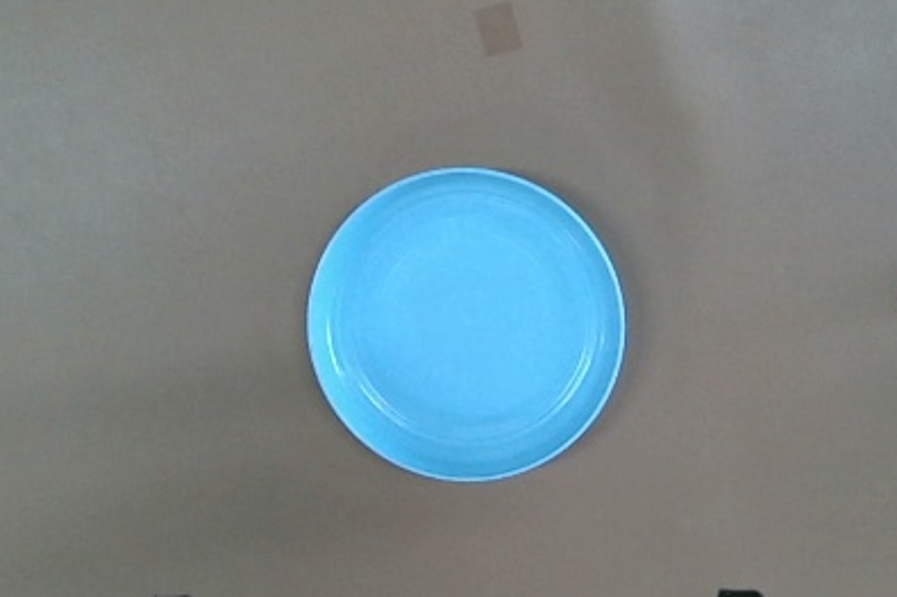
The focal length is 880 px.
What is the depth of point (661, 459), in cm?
57.7
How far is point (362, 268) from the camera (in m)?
0.56
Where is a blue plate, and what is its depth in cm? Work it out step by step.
Location: (466, 307)
Edge pixels: (309, 324), (623, 324)
Size in the image = 623 - 309 = 314 px
True size ≈ 19.6 cm
Distance from the camera = focal length · true size / size in the image = 880 · 19.6 / 314 = 54.9 cm
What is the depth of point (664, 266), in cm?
56.2
